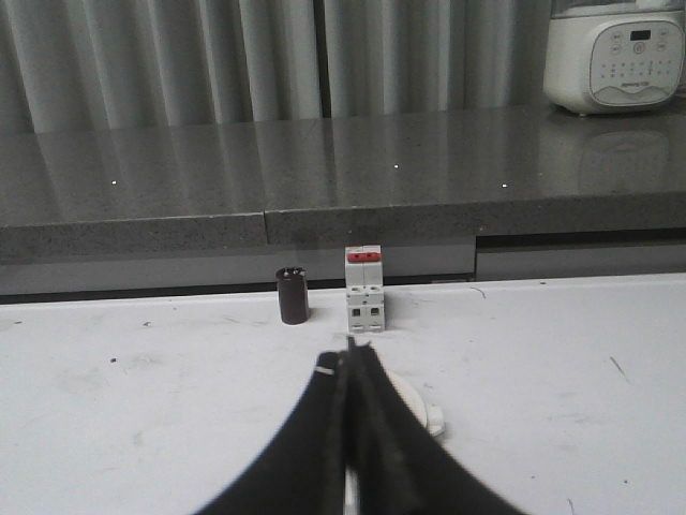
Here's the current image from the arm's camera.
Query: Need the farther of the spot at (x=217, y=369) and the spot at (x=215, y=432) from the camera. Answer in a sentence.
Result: The more distant is the spot at (x=217, y=369).
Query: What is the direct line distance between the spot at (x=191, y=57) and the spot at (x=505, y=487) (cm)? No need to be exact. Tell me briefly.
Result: 106 centimetres or so.
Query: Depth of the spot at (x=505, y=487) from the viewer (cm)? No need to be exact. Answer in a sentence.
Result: Its depth is about 33 centimetres.
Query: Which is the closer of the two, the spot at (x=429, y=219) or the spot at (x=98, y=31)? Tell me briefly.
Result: Closer: the spot at (x=429, y=219)
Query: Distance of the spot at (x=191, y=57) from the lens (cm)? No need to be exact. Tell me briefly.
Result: About 114 centimetres from the camera.
